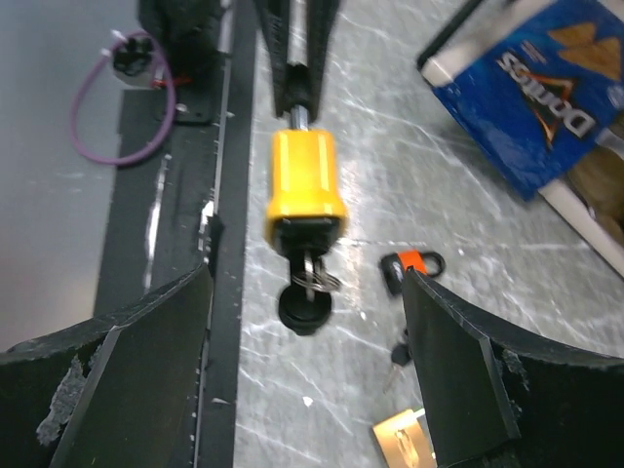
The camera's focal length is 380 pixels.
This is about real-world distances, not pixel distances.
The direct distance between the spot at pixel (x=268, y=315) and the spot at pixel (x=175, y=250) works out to 5.1 in.
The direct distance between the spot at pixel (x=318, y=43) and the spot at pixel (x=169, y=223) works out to 13.8 in.
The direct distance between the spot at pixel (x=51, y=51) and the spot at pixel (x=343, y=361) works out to 21.3 in.
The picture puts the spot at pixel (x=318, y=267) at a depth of 5.6 in.
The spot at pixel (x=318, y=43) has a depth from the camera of 5.5 in.
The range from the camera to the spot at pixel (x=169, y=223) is 17.3 in.
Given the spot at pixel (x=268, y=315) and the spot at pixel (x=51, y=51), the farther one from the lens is the spot at pixel (x=51, y=51).
